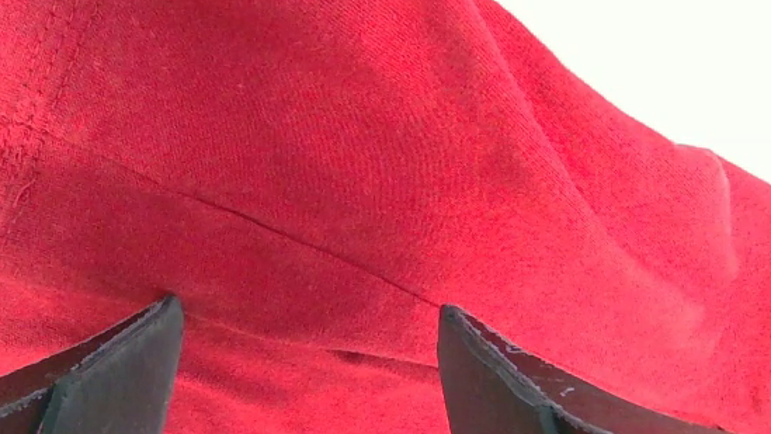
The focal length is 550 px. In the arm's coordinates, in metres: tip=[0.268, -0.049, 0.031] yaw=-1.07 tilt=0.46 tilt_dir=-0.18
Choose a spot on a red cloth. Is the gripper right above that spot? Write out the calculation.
Red cloth: pixel (267, 115)
Going straight down, the gripper lands at: (295, 288)
Error right in the picture ≈ -0.005 m
Error up in the picture ≈ 0.051 m
Picture right, in the arm's axes = (cos(yaw), sin(yaw)) = (cos(-1.07), sin(-1.07)) = (0.480, -0.877)
Picture up, in the arm's axes = (-sin(yaw), cos(yaw)) = (0.877, 0.480)
Move = error right · picture right + error up · picture up = -0.005 · (0.480, -0.877) + 0.051 · (0.877, 0.480) = (0.042, 0.029) m
New position = tip + move = (0.268, -0.049) + (0.042, 0.029) = (0.310, -0.020) m
Distance to move = √(0.042² + 0.029²) = 0.051 m
Lined up (within 0.02 m)? 0.051 ≥ 0.02, so no
